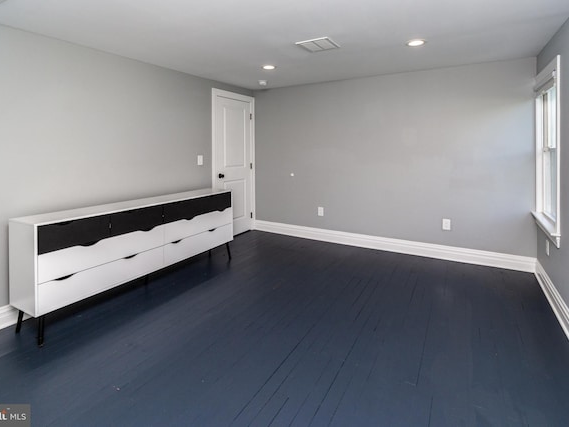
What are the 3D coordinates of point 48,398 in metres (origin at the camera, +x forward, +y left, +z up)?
(1.76, 1.22, -0.96)

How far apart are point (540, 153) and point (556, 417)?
2.72 m

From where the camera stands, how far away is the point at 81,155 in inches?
118

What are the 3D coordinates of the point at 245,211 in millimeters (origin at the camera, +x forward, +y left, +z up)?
(5365, 612, 31)

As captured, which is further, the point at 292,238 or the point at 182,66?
the point at 292,238

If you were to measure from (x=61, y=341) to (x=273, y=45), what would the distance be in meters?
2.82

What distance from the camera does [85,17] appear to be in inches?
93.0

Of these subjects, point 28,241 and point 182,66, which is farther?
point 182,66

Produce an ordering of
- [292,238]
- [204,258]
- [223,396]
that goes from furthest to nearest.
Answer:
[292,238], [204,258], [223,396]

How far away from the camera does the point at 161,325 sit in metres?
2.53

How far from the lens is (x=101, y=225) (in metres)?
2.62

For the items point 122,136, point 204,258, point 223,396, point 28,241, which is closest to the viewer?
point 223,396

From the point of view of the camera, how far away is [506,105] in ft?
11.9

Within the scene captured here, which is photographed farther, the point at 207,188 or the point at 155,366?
the point at 207,188

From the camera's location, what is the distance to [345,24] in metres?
2.53

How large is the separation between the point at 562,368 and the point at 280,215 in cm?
381

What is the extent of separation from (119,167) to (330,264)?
246 centimetres

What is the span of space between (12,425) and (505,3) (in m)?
3.64

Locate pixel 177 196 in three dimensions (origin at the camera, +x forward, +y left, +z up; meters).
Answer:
(3.67, 1.15, 0.18)

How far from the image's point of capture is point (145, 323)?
2.56 meters

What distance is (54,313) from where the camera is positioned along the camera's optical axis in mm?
2706

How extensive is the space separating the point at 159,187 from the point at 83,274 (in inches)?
58.5

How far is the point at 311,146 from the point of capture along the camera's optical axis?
4.92 m
